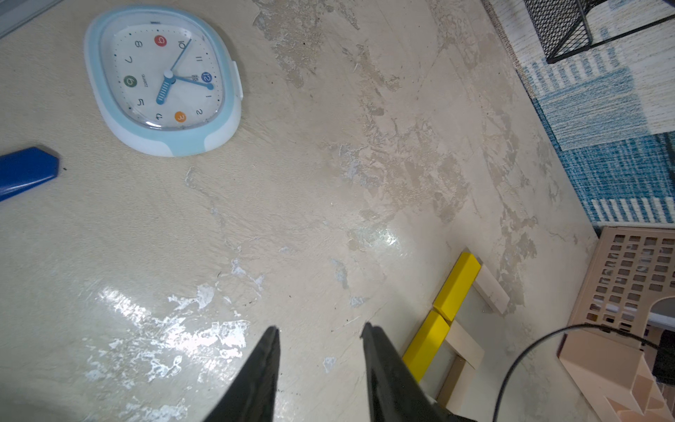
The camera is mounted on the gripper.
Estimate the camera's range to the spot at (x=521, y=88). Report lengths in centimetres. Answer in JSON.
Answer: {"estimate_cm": 42.5}
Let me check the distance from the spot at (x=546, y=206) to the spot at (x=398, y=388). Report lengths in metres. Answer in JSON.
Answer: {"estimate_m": 0.561}
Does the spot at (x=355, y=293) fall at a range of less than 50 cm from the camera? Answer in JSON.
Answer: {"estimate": true}
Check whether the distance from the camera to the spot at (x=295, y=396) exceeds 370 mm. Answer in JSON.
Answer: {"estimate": false}
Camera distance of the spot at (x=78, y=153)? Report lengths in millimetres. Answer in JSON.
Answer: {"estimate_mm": 182}
